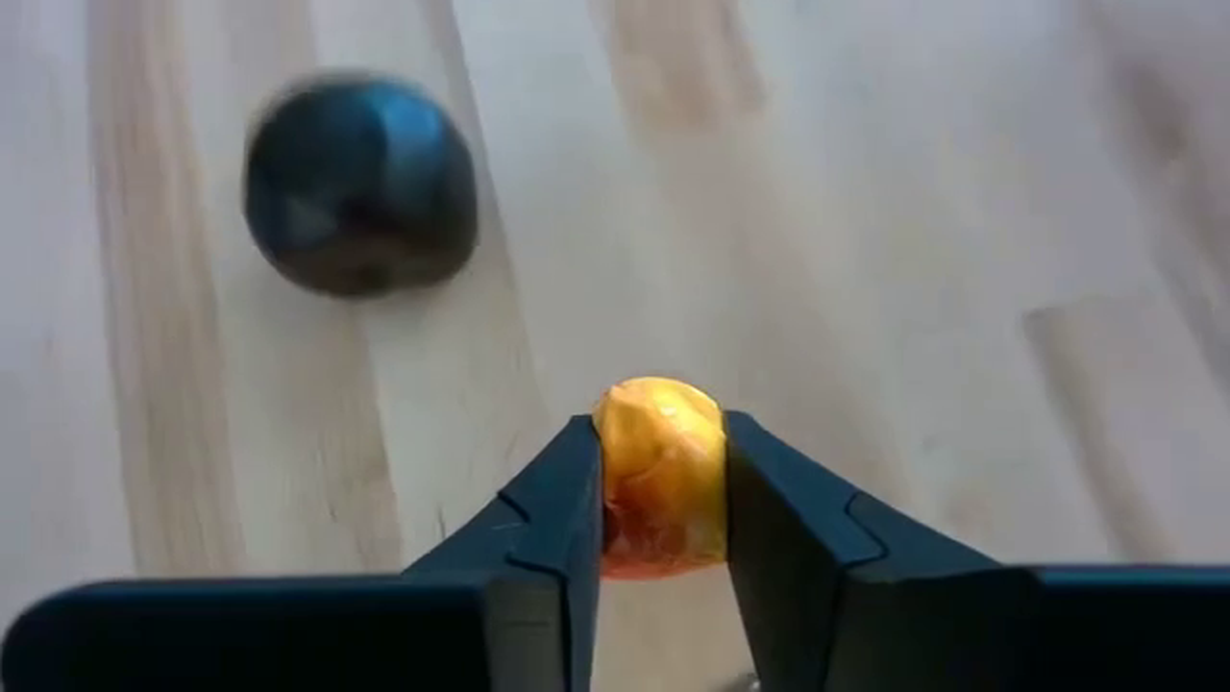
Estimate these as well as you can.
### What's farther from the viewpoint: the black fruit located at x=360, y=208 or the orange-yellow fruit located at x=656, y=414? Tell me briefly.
The black fruit, by depth.

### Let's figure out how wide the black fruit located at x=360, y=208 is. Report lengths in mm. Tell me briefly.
51 mm or so.

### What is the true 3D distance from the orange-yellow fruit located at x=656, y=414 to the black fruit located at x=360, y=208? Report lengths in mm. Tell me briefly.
87 mm or so.

